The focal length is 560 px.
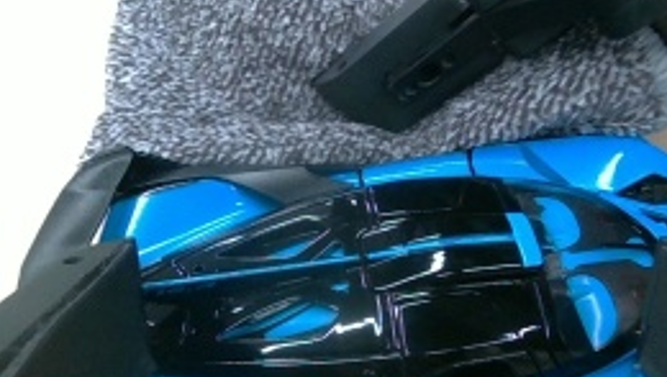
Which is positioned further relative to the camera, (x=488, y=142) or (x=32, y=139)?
(x=32, y=139)

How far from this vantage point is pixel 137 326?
0.079 m

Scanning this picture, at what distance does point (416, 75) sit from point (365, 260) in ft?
0.159

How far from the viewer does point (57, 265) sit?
7.6 cm

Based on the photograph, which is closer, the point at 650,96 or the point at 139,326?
the point at 139,326

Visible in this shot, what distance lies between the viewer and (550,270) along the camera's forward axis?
10.3cm

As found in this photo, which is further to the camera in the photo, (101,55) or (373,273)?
(101,55)

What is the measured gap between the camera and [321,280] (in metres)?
0.101

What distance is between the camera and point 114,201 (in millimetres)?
103

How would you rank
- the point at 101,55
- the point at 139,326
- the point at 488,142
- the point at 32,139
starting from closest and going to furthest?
the point at 139,326 → the point at 488,142 → the point at 32,139 → the point at 101,55

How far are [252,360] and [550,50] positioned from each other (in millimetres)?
90

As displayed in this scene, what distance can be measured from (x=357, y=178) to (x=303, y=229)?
0.017 metres

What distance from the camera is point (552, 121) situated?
0.125 m

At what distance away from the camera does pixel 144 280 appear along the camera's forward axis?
0.091 metres

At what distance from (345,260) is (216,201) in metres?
0.030

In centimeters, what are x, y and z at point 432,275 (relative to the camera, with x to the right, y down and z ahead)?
(1.8, 1.6, 10.1)

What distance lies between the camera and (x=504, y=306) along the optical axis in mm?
100

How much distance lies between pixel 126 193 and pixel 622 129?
108 millimetres

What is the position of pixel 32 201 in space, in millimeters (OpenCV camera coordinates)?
(-81, 4, 150)

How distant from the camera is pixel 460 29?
12.1 cm

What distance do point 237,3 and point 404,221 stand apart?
2.71 inches

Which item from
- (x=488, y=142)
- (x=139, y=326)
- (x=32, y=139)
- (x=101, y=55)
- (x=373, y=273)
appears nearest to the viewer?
(x=139, y=326)

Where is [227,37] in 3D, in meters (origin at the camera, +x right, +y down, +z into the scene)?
(-0.026, -0.037, 0.139)
